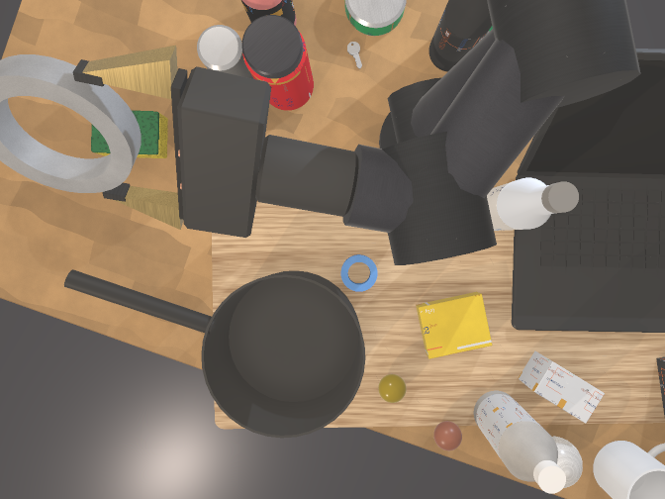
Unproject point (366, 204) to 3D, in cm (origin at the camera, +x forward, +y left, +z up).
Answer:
(36.3, -2.6, 3.4)

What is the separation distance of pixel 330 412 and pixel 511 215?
0.331 meters

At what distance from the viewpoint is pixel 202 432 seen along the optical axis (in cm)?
153.7

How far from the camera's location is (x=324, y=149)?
1.208ft

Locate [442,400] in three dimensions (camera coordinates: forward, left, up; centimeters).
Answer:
(70.2, -16.2, -22.1)

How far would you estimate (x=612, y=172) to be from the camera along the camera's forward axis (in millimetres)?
664

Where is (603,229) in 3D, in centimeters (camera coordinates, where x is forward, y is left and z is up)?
(67.6, -38.9, 2.9)

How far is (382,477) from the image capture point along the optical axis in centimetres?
152.2

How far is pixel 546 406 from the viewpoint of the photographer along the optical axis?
2.286ft

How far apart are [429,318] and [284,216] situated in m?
0.253

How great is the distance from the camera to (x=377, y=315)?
70.1cm

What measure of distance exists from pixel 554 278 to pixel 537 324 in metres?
0.070

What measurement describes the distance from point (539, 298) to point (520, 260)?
6.1 cm

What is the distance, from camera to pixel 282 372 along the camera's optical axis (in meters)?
0.704

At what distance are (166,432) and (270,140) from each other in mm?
1429

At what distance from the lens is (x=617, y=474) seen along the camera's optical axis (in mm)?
640

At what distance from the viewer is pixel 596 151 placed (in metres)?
0.629

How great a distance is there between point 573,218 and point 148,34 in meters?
0.661
